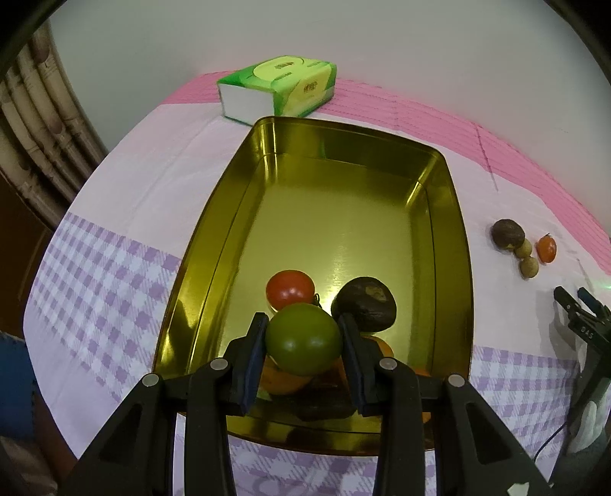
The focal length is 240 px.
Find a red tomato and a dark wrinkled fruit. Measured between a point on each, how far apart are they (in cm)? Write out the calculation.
Red tomato: pixel (290, 289), depth: about 14.2 cm
Dark wrinkled fruit: pixel (365, 303), depth: about 13.6 cm
Difference in the image plane: about 4.5 cm
Depth difference = 14.2 - 13.6 = 0.6 cm
Straight-line distance = sqrt(difference in the image plane^2 + depth difference^2) = sqrt(4.5^2 + 0.6^2) = 4.5 cm
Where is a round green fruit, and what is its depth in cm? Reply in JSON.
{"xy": [303, 338], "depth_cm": 9.4}
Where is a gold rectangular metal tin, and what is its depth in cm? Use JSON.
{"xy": [214, 237], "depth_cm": 15.7}
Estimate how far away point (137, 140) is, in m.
0.26
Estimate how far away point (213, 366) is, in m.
0.07
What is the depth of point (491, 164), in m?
0.25
